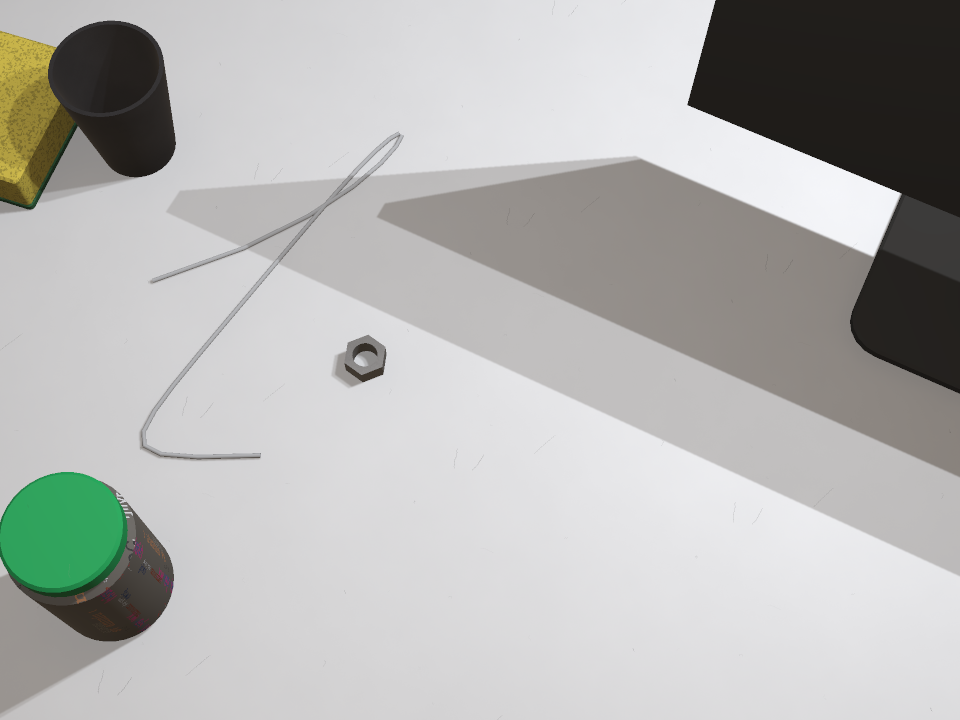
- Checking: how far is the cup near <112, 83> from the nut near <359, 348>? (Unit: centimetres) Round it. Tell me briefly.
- Roughly 26cm.
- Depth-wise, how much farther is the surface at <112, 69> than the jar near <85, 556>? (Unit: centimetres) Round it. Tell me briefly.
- Roughly 21cm.
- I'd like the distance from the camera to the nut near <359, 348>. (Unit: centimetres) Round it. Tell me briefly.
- Depth: 90cm.
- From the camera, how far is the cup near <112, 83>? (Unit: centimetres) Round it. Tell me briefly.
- The cup near <112, 83> sits about 94cm away.
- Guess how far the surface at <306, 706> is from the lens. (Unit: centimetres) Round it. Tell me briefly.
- 81cm.
